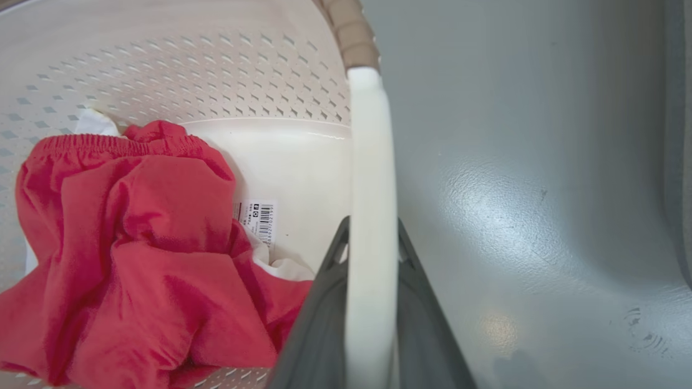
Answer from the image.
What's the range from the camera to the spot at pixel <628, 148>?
about 27.3 cm
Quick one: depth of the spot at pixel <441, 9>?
about 33.3 cm
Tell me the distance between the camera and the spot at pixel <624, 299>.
about 26.7 cm
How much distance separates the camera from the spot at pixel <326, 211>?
about 22.0 cm
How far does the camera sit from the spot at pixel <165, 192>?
about 17.6 cm
